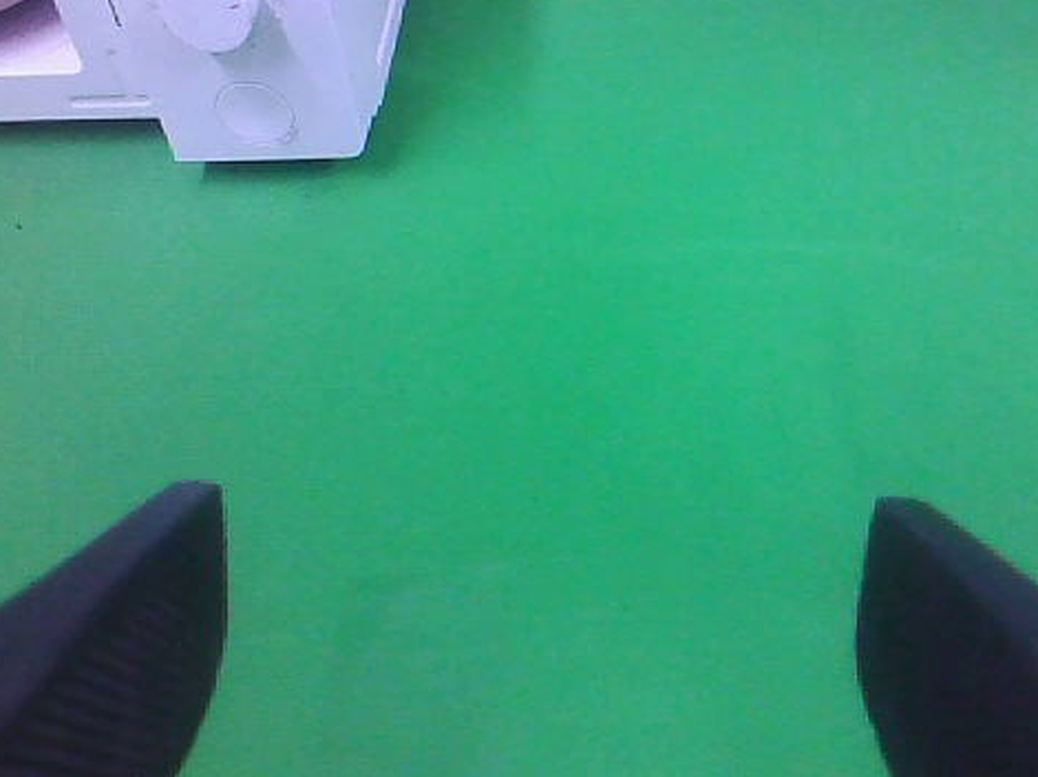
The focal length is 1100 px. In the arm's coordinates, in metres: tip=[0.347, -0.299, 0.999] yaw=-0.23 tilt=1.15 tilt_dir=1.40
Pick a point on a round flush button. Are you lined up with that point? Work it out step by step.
Round flush button: at (255, 111)
Where the gripper would land if it went straight down: below the image
Offset right in the image: about -0.155 m
Offset up in the image: about 0.350 m
Image right, in the arm's axes = (cos(yaw), sin(yaw)) = (cos(-0.23), sin(-0.23)) = (0.974, -0.228)
Image up, in the arm's axes = (-sin(yaw), cos(yaw)) = (0.228, 0.974)
Move = offset right * image right + offset up * image up = -0.155 * (0.974, -0.228) + 0.350 * (0.228, 0.974) = (-0.071, 0.376) m
Goal = tip + move = (0.347, -0.299) + (-0.071, 0.376) = (0.276, 0.077) m
Distance to move = sqrt((-0.071)^2 + 0.376^2) = 0.383 m
Lined up (within 0.02 m)? 0.383 >= 0.02, so no
